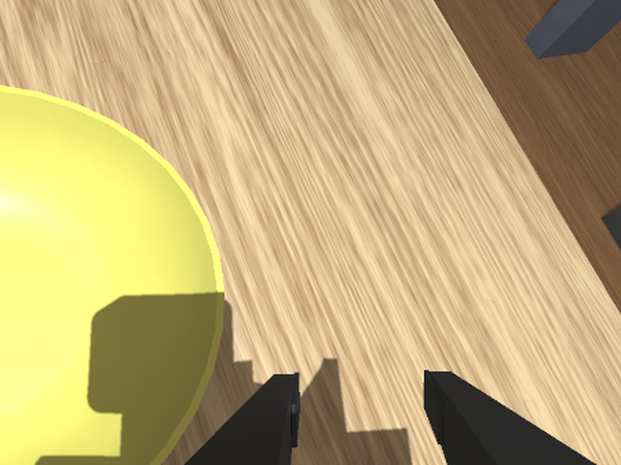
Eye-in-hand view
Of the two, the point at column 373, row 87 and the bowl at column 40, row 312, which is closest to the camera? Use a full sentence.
The nearer to the camera, of the point at column 373, row 87 and the bowl at column 40, row 312, is the bowl at column 40, row 312.

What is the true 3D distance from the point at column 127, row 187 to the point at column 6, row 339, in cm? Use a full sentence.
The distance of the point at column 127, row 187 from the point at column 6, row 339 is about 8.0 centimeters.

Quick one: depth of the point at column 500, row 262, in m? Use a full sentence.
The point at column 500, row 262 is at a depth of 0.342 meters.

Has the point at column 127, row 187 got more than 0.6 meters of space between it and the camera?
no

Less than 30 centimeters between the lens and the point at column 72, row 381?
yes

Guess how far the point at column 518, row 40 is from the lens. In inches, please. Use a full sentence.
The point at column 518, row 40 appears at a camera distance of 63.9 inches.

